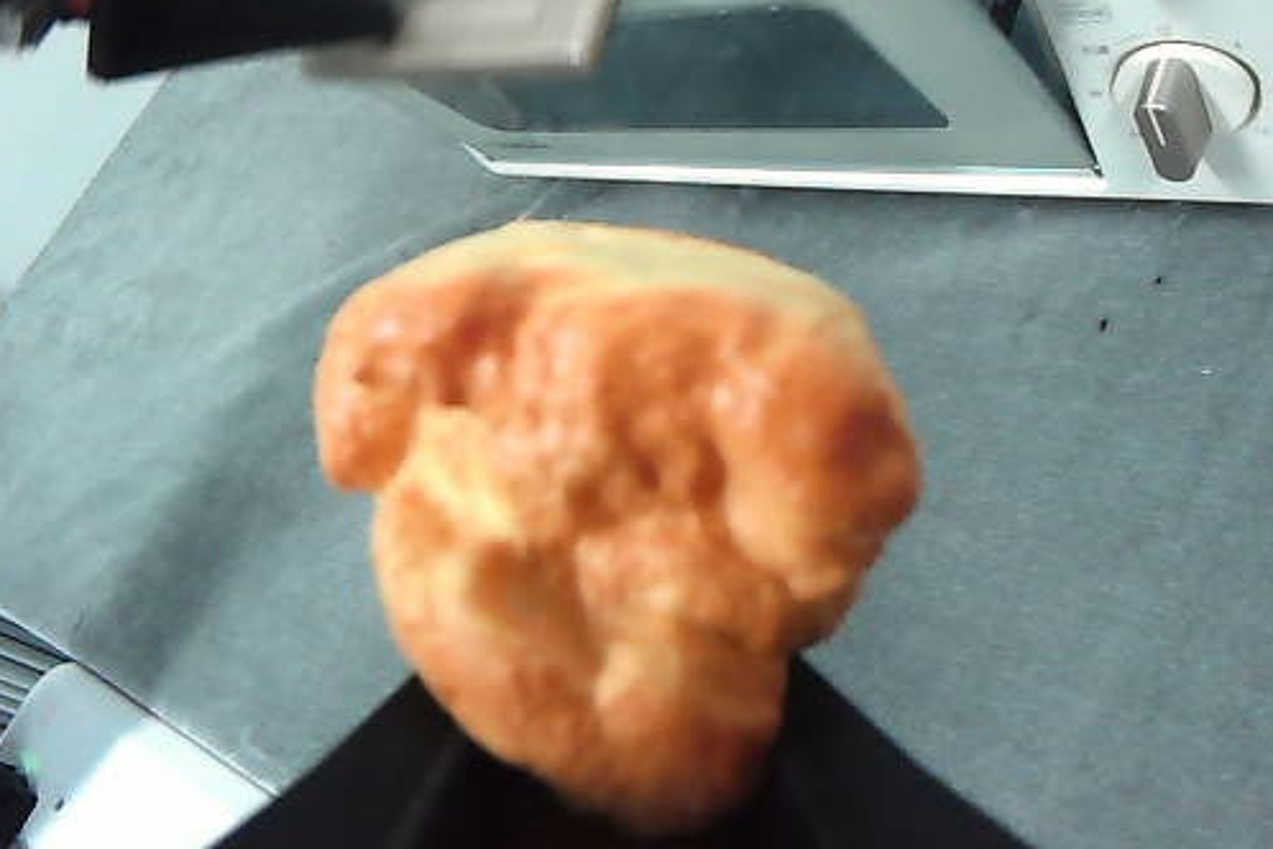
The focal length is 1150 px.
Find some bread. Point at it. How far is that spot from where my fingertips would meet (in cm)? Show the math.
Where the fingertips would meet: pixel (618, 631), depth ≈ 12.3 cm
Bread: pixel (612, 515), depth ≈ 8.2 cm
Forward = object depth - fingertip depth = 8.2 - 12.3 = -4.1 cm
Right of the fingertips ≈ -0.1 cm
Down from the fingertips ≈ -1.8 cm
Distance = √(forward² + right² + down²) = √((-4.1)² + (-0.1)² + (-1.8)²) = 4.5 cm
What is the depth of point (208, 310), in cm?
70.1
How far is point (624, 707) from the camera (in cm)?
8.0
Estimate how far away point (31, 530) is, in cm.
67.5
